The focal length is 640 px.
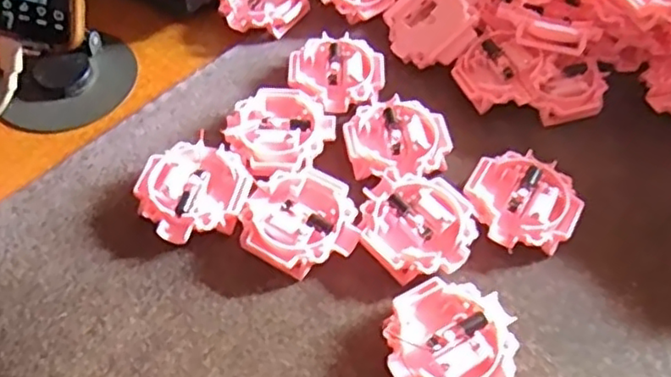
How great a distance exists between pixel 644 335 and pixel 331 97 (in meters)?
0.19

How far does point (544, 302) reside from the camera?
29.2 cm

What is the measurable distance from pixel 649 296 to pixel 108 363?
0.793 ft

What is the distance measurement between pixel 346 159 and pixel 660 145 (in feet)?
0.56

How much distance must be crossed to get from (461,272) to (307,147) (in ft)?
0.32

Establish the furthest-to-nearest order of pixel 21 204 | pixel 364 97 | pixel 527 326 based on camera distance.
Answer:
pixel 364 97 → pixel 21 204 → pixel 527 326

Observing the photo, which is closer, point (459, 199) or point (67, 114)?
point (459, 199)

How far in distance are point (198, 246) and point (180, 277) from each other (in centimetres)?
1.7

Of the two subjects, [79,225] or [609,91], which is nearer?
[79,225]

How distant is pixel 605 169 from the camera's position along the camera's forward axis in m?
0.34

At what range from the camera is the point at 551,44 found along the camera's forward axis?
0.35 meters

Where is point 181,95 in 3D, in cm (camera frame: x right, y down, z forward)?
(-8.7, -5.3, 36.0)

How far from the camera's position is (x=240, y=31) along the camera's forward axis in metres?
0.39

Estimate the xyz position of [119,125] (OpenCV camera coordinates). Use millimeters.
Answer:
(-119, -34, 348)

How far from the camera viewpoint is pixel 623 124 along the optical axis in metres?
0.36

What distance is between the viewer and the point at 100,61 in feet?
1.24

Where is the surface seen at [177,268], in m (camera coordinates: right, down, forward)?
(-0.073, 0.037, 0.295)

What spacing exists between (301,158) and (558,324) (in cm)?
14.2

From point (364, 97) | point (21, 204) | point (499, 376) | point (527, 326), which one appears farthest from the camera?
point (364, 97)

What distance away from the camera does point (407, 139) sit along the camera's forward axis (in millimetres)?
327

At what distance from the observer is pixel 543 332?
0.928 feet

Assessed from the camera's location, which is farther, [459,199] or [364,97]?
[364,97]

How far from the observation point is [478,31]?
14.54 inches
